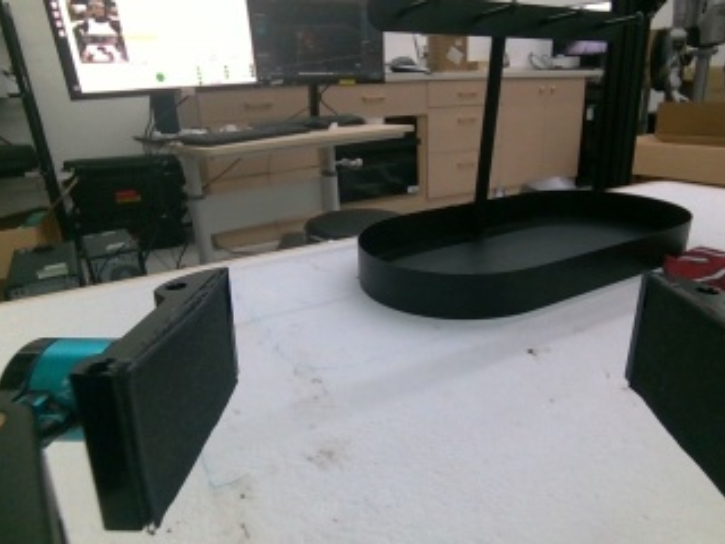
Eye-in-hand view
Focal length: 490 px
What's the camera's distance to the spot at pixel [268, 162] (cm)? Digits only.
253.8
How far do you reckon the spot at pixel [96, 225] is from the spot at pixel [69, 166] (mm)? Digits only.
303
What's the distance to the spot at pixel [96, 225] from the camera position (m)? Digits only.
2.519
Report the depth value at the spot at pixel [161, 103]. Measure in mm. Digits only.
1674
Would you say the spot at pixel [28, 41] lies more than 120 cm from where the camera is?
Yes
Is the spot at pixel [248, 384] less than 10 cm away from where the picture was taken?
No
